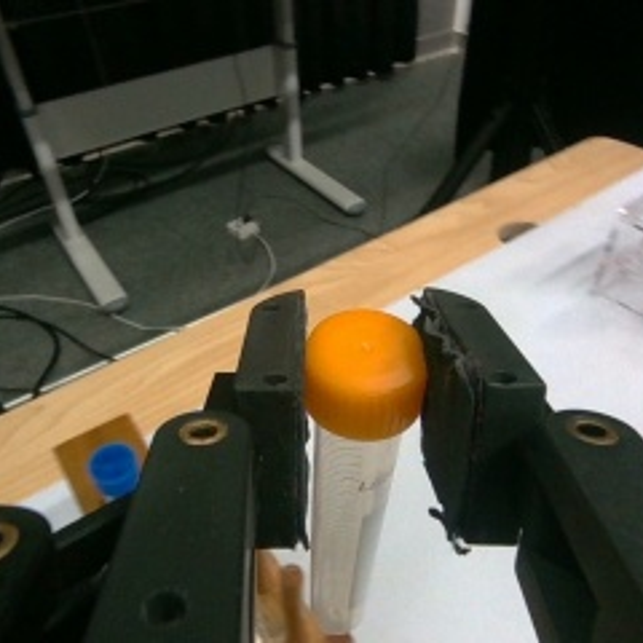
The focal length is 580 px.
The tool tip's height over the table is 0.208 m.
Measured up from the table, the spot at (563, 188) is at 0.000 m.
